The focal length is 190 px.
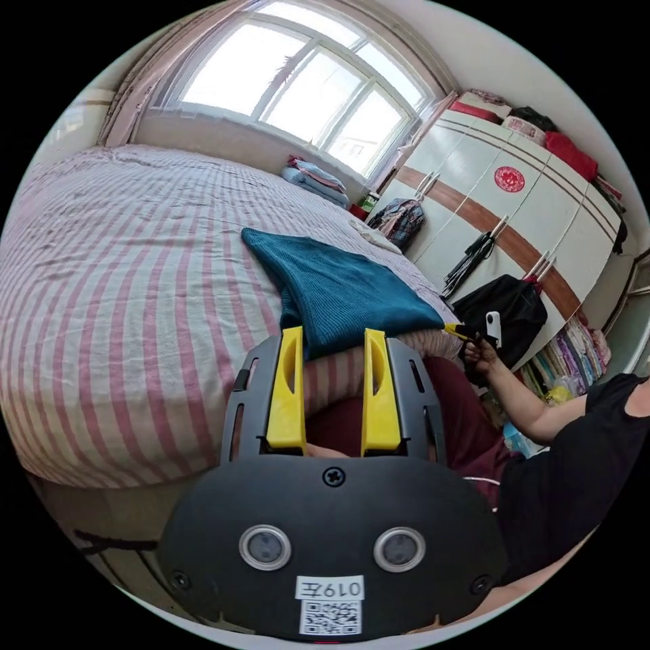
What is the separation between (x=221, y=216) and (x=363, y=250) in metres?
0.76

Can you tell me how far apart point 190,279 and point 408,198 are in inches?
122.38

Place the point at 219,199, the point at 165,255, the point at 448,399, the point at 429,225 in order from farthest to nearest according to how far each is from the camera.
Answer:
the point at 429,225
the point at 219,199
the point at 448,399
the point at 165,255

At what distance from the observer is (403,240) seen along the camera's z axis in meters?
2.27

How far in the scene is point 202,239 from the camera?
37.2 centimetres

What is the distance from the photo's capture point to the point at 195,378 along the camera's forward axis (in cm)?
19.2

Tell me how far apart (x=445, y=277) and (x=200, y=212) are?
246.0 cm

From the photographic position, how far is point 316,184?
72.21 inches

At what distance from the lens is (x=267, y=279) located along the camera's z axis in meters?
0.39

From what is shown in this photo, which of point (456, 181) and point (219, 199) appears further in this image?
point (456, 181)

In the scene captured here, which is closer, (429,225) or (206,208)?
(206,208)

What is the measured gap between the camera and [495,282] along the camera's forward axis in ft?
4.92

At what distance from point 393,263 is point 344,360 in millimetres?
1049

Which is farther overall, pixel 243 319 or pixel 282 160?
pixel 282 160

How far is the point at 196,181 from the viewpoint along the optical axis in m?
0.63

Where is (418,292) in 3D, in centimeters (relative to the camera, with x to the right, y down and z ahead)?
(51.0, -20.3, 98.7)

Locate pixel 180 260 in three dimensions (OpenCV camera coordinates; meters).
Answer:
(-0.285, -0.132, 0.290)

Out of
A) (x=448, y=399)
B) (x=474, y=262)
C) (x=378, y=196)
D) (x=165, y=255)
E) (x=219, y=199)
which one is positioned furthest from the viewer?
(x=378, y=196)

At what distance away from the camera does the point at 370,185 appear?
9.394ft

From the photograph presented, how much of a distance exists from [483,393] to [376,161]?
4.06 metres

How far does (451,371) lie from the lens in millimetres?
551

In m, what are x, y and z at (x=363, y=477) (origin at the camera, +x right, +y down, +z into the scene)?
(0.011, 0.045, 0.046)

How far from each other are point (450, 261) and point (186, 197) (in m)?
2.56
